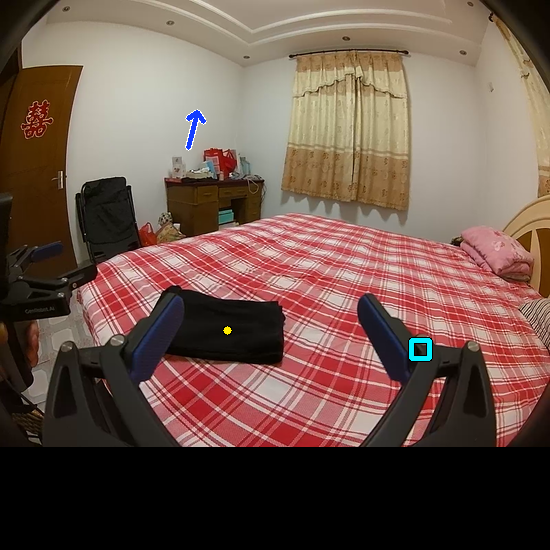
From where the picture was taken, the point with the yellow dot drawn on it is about thirty-eight centimetres away.
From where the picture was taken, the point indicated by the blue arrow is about two hundred twenty-nine centimetres away.
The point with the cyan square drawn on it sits six centimetres from the camera.
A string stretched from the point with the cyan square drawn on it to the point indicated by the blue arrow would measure two hundred ninety-four centimetres.
